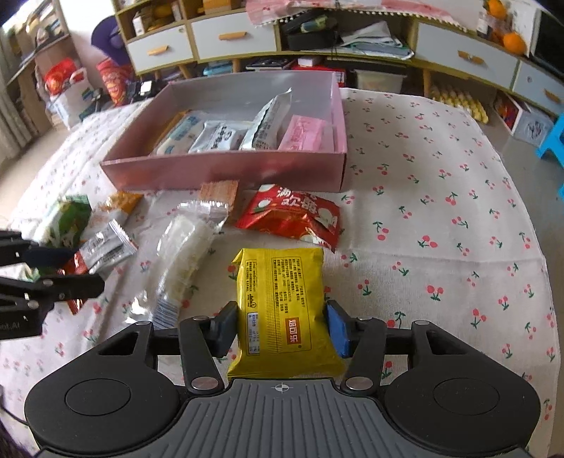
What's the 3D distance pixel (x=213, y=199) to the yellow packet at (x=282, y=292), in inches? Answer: 4.6
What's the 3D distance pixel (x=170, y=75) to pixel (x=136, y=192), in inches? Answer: 47.2
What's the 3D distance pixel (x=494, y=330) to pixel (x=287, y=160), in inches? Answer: 8.4
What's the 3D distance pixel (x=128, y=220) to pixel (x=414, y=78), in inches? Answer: 50.3
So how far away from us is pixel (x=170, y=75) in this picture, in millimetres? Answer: 1052
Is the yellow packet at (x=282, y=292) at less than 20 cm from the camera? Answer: Yes
